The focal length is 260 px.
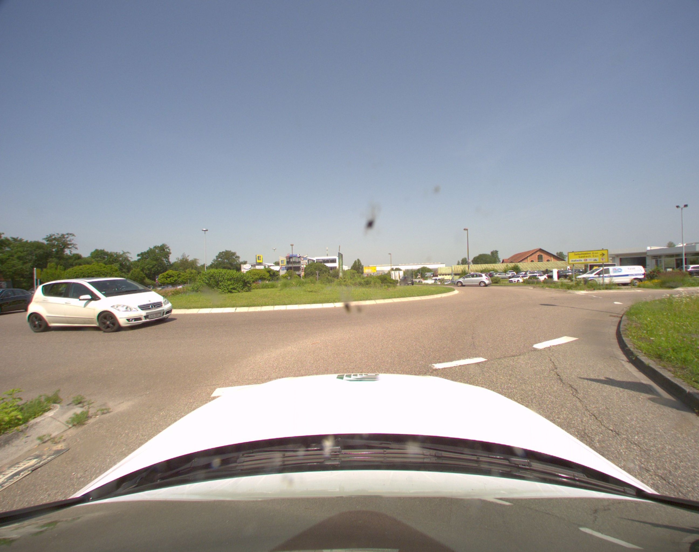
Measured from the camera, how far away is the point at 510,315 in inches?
342

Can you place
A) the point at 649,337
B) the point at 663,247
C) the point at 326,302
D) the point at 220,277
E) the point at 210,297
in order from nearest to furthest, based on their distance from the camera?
the point at 649,337 < the point at 326,302 < the point at 210,297 < the point at 220,277 < the point at 663,247

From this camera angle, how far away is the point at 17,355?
5461 mm

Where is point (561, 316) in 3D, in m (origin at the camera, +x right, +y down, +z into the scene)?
(6.72, 1.34, 8.50)

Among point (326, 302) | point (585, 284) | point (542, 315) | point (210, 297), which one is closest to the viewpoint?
point (542, 315)

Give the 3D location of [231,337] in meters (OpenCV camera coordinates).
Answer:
(-3.05, 1.54, 6.50)

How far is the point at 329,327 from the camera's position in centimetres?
715

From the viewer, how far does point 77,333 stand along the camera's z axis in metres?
7.57

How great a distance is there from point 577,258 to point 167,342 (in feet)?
87.8

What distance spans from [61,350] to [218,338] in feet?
10.8

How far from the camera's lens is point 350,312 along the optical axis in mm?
9690

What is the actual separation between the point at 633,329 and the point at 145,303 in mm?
13382

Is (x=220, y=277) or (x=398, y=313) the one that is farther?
(x=220, y=277)

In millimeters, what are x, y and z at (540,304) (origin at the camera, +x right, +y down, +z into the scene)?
(8110, 1298, 11377)

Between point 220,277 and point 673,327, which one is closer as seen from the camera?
point 673,327

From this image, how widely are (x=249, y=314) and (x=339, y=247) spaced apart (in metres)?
15.0

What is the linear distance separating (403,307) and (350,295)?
14.2ft

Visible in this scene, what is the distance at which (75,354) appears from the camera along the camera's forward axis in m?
5.56

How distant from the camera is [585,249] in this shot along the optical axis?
67.1 ft

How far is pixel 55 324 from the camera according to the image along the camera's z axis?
7.90m

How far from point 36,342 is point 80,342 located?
1299 mm

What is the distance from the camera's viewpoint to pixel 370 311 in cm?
968

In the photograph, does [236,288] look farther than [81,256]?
No
